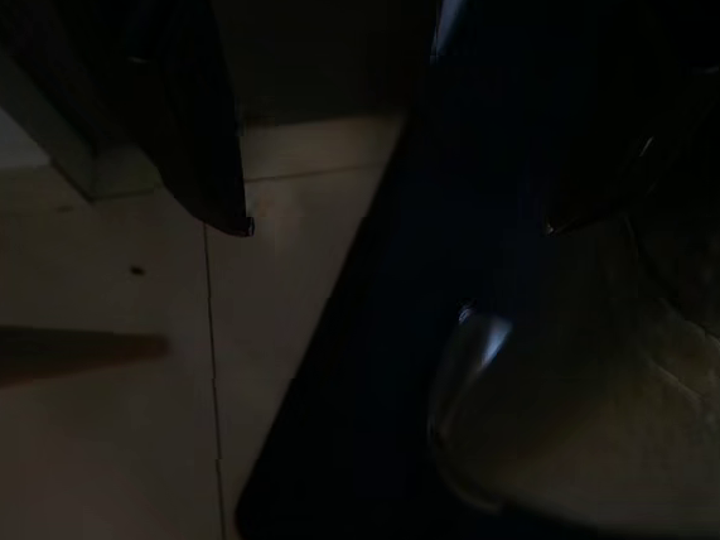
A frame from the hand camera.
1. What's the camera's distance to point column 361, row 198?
Its depth is about 72.4 cm.
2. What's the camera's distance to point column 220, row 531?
Its depth is about 55.2 cm.
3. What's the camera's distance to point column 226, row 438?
Its depth is about 59.2 cm.
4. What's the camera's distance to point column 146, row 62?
Its depth is about 7.0 cm.
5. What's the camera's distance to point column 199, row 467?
Its depth is about 57.6 cm.
